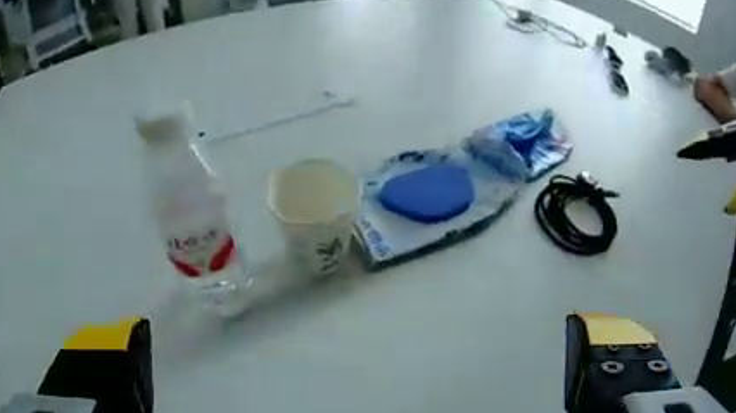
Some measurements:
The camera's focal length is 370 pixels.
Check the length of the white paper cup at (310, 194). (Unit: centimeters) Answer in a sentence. Based on the photo, the length of the white paper cup at (310, 194) is estimated at 9.2 cm.
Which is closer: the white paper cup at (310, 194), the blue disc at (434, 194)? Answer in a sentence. Of the white paper cup at (310, 194) and the blue disc at (434, 194), the shallower in depth is the white paper cup.
